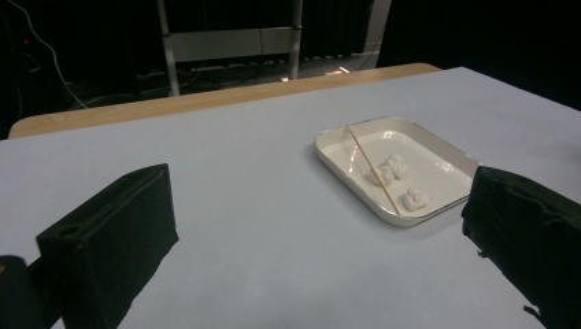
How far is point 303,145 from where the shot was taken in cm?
35.4

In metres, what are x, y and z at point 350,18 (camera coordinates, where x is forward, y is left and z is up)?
(2.271, -0.470, 1.119)

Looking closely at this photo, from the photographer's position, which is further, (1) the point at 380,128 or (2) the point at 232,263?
(1) the point at 380,128

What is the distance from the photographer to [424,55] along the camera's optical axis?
112.8cm

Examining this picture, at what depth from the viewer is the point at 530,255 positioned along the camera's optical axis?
6.5cm

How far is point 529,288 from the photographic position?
66mm

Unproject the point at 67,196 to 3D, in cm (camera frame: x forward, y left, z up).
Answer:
(26.2, 19.7, -2.9)

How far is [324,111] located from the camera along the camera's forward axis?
0.43m

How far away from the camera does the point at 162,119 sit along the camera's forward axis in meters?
0.38

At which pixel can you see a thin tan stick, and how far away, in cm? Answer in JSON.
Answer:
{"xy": [370, 165], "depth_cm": 31.9}

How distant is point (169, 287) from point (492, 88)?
0.63 metres

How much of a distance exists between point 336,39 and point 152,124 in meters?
2.24

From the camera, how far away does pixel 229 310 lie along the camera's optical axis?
7.56 inches

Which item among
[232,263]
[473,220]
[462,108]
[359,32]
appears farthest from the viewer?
[359,32]

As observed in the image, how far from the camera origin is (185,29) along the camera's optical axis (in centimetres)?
163.8

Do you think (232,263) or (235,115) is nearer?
(232,263)

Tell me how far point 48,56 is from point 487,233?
1.89 meters

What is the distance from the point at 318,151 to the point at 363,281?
0.14m
